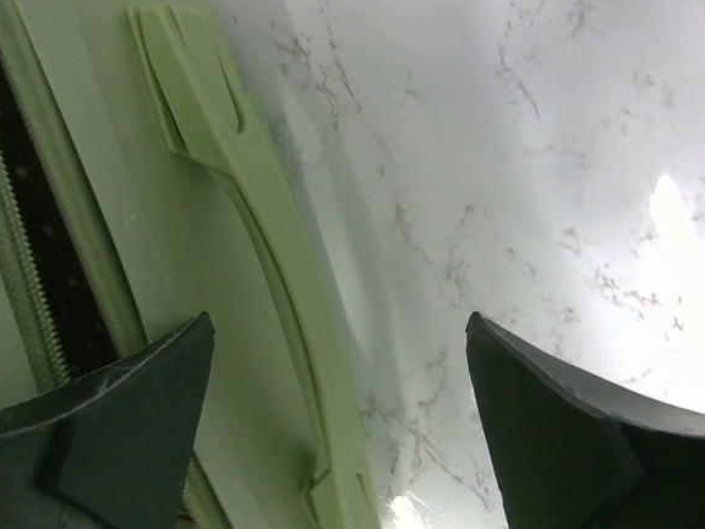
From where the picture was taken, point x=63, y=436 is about 2.8 inches away.
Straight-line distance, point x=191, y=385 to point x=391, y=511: 7.8 inches.
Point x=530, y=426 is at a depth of 3.9 inches.
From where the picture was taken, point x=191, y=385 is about 5.1 inches away.
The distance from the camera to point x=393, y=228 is 8.6 inches.
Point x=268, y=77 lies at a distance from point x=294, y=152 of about 1.4 inches.
